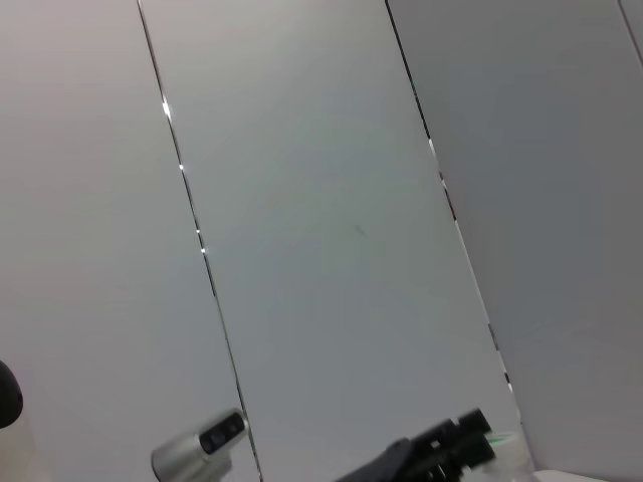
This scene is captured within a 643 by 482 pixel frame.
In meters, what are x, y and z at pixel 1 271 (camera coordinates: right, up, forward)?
(-0.419, -0.037, 0.788)

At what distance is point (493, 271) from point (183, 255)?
46.0 centimetres

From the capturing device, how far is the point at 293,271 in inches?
35.24

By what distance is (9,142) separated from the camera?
0.810m

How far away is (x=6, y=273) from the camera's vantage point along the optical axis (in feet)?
2.588

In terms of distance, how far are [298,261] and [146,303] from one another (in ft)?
0.729

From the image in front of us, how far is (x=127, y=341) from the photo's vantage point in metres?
0.816

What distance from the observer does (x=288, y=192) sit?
912 mm

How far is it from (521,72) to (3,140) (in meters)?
0.679

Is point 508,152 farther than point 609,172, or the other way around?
point 508,152

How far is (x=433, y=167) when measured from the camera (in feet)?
3.234

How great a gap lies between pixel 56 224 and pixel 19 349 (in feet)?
0.549

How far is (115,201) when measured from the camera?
2.754 ft

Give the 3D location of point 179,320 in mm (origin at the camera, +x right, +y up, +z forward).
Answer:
(-205, -108, 839)

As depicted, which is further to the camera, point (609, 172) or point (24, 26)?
point (24, 26)

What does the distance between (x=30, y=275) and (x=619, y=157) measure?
727 mm

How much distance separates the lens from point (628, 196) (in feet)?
2.195

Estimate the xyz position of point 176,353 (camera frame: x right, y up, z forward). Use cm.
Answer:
(-20.7, -15.2, 83.2)

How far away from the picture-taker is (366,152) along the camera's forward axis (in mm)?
957

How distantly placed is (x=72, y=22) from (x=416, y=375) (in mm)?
708

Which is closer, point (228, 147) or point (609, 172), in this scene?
point (609, 172)
